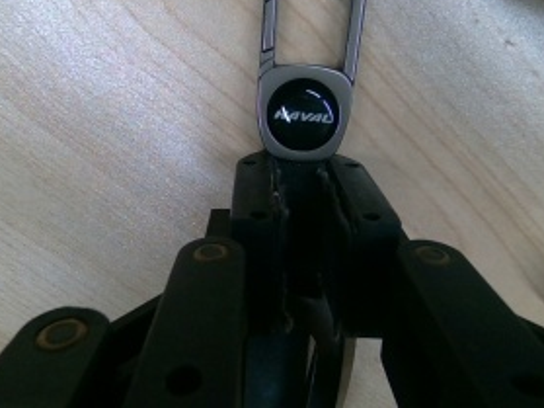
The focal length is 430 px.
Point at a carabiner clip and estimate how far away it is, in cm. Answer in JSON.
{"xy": [305, 90], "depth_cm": 7.9}
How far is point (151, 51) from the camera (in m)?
0.097
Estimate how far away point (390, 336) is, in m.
0.073
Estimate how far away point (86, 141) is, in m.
0.104
